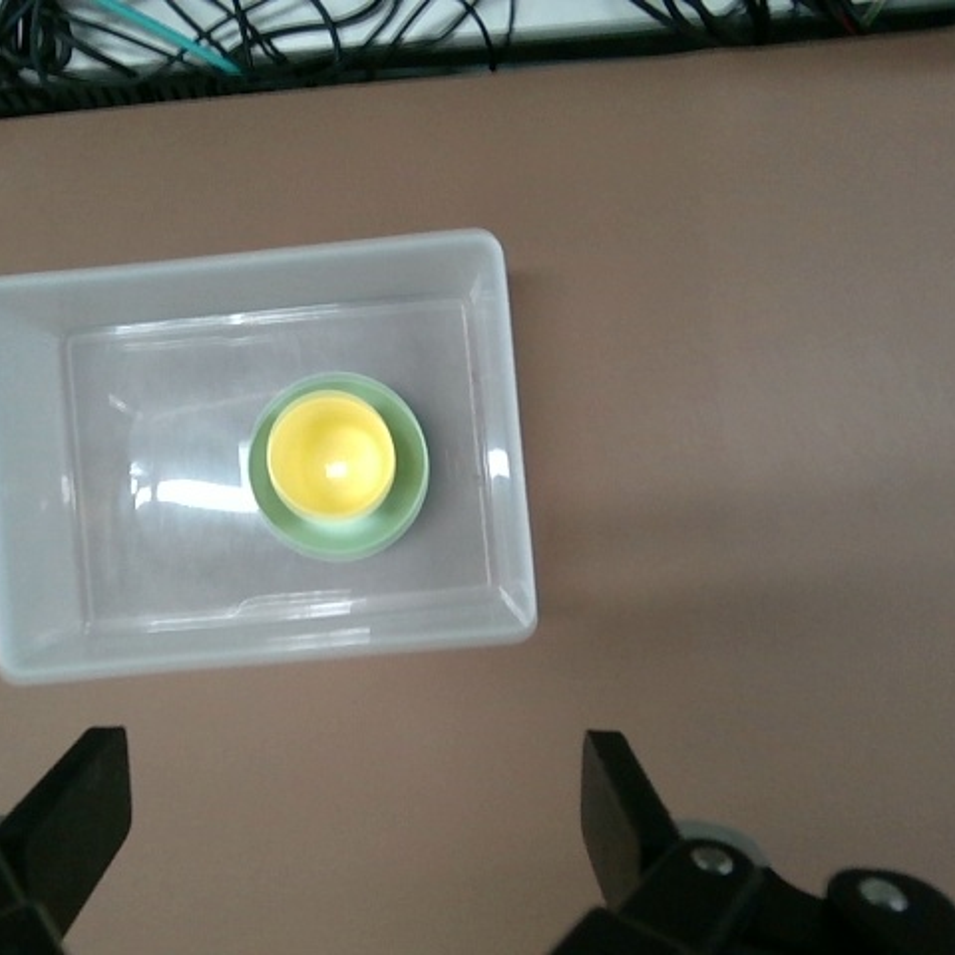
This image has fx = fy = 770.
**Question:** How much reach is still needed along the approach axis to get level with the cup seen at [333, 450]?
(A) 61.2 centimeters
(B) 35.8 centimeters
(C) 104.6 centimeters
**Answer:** (B)

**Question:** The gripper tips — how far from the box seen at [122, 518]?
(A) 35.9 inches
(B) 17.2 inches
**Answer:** (B)

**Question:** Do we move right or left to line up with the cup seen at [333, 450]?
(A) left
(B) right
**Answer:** (A)

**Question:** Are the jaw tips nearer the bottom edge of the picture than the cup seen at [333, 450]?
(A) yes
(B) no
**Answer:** (A)

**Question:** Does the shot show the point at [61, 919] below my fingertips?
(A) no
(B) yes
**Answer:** (B)

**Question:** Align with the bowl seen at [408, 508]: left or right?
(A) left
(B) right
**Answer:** (B)

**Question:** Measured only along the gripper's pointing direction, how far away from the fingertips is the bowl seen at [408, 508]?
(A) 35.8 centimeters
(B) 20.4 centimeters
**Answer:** (A)

